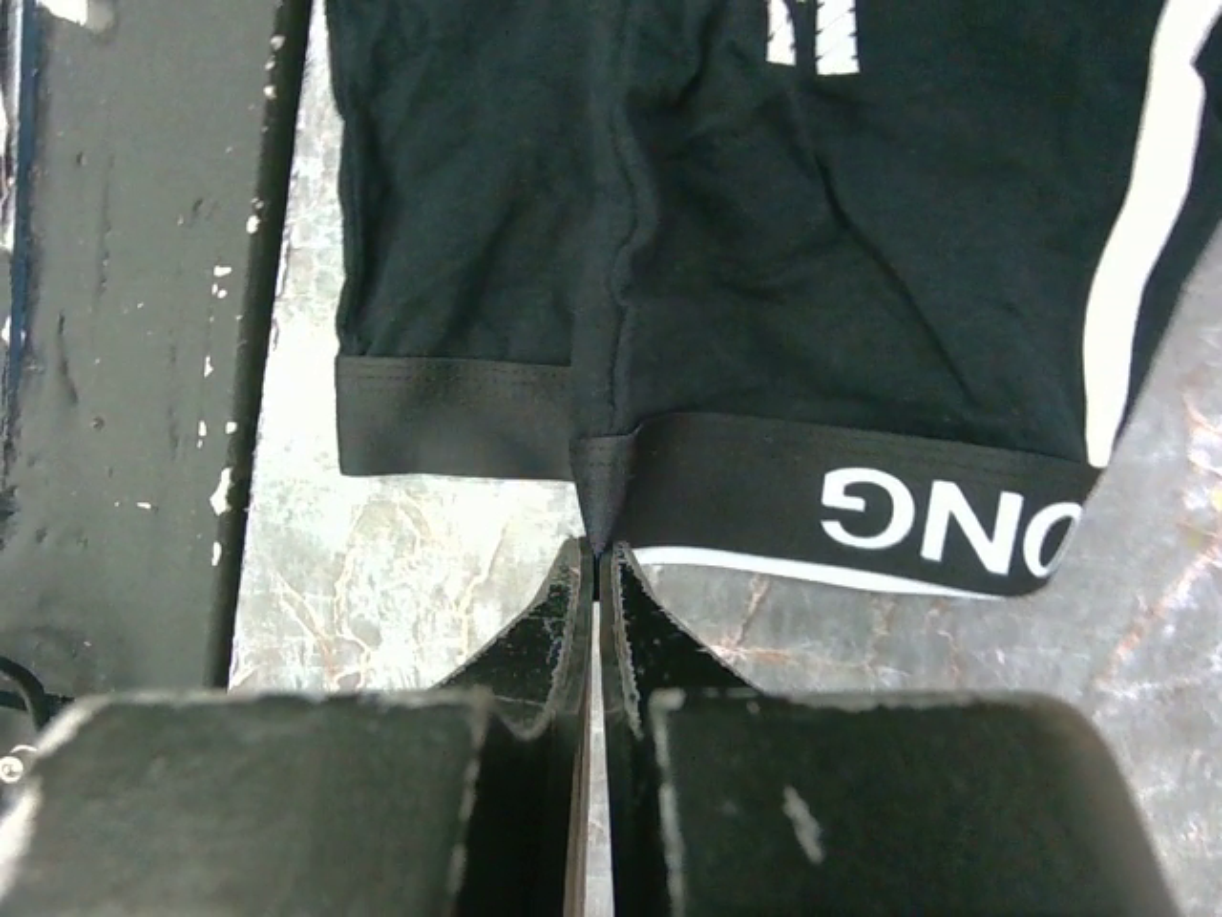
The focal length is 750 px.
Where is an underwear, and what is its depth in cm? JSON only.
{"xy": [808, 277], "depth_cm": 18.1}
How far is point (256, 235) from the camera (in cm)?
19.1
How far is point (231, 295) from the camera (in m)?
0.19
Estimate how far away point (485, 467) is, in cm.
19.8
